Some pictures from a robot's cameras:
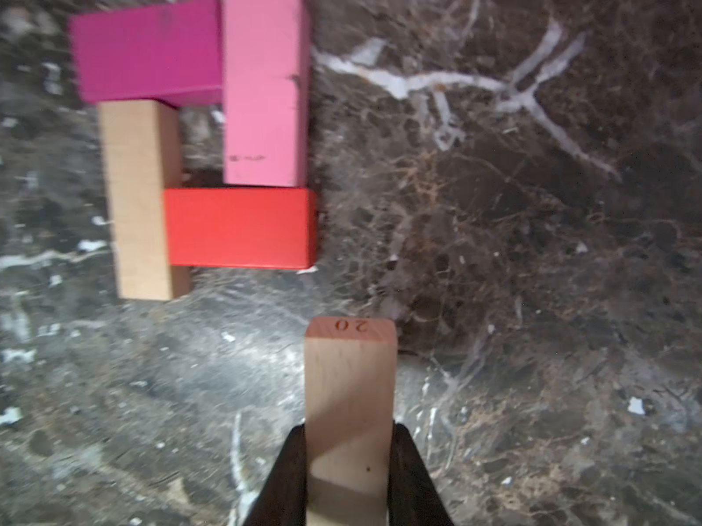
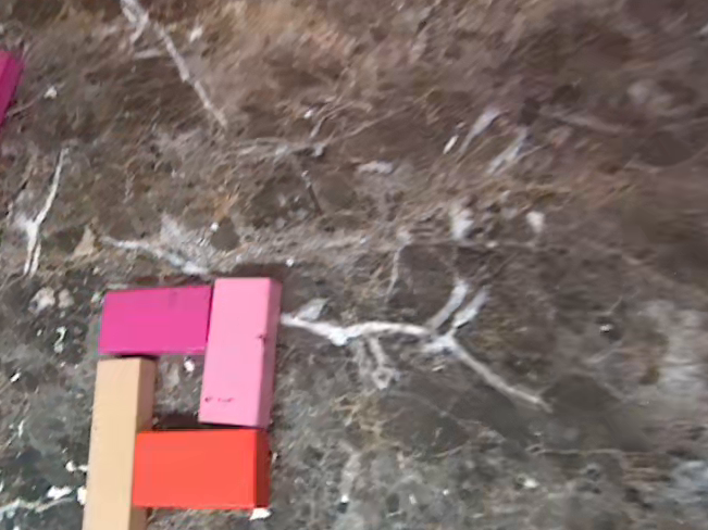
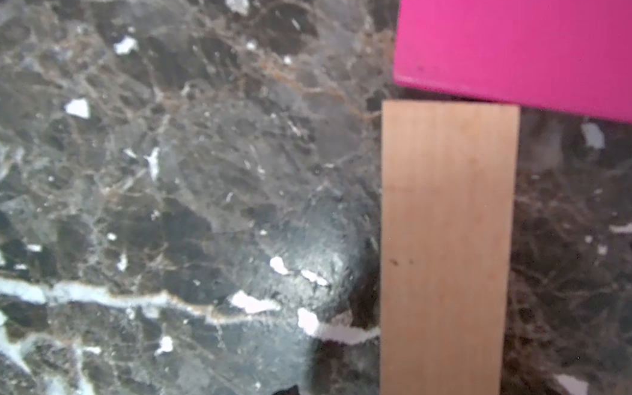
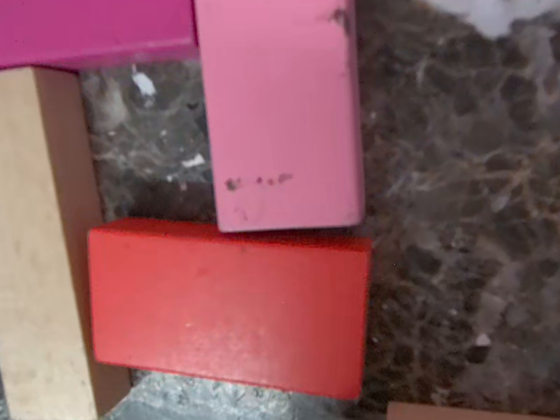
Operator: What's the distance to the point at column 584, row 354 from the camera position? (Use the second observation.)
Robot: 30.0 cm
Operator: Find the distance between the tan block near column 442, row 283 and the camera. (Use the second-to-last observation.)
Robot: 7.5 cm
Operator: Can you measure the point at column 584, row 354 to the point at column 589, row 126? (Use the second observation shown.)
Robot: 8.9 cm
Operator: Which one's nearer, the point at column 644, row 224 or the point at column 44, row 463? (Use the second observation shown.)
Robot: the point at column 644, row 224
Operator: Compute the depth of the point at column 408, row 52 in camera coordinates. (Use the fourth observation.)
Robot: 9.6 cm
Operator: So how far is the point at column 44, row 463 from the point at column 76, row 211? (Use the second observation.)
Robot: 12.4 cm
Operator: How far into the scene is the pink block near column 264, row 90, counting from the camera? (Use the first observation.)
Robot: 10.8 cm
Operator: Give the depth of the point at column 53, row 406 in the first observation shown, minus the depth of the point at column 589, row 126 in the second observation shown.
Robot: -16.3 cm
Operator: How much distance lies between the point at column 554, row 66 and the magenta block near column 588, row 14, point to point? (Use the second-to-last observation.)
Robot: 0.9 cm
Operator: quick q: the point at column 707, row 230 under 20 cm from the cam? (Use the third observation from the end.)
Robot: no
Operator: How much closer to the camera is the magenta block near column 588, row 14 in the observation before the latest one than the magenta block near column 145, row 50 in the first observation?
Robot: 5.5 cm
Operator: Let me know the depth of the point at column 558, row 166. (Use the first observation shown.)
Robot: 11.6 cm
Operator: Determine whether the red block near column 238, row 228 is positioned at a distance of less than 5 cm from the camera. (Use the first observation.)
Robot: no
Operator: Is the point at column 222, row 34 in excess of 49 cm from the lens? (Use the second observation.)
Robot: no
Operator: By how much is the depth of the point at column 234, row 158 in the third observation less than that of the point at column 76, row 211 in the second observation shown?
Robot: 29.1 cm
